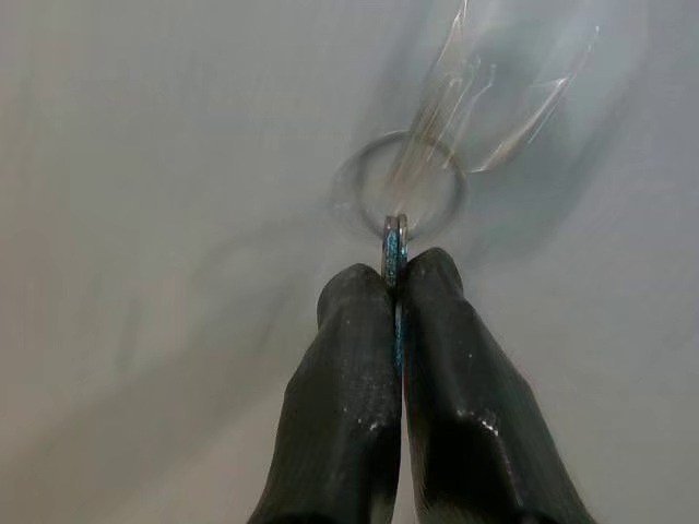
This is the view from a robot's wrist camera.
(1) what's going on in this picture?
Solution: two dark gripper fingers are pinching a thin, bluish, shiny item with a ring and some clear plastic-looking material near it, over a plain greyish surface.
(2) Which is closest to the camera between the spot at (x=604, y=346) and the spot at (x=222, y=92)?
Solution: Pretty sure it's the spot at (x=604, y=346).
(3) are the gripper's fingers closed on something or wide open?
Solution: closed on something
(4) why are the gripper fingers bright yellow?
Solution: they aren't, they're black
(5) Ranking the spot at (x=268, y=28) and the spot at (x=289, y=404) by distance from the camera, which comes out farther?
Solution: The more distant is the spot at (x=268, y=28).
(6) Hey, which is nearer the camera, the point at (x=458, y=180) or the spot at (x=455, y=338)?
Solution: The spot at (x=455, y=338), by the look of it.
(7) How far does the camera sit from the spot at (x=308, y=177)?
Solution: Looks like 12.7 centimeters.
